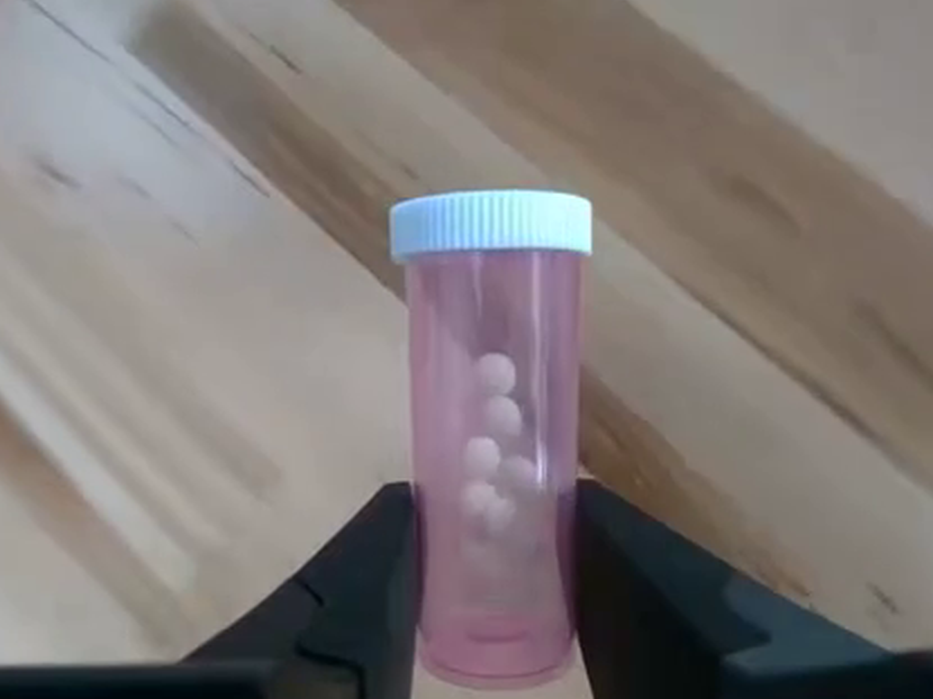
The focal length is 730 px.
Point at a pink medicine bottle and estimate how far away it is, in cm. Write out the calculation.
Location: (491, 248)
Edges: (491, 192), (491, 686)
Size in the image = 686 - 192 = 494 px
Actual size ≈ 6.3 cm
Depth = focal length * actual size / size in the image = 730 * 6.3 / 494 = 9.3 cm
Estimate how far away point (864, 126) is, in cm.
15.6
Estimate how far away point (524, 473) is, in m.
0.093
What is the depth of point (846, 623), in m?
0.146
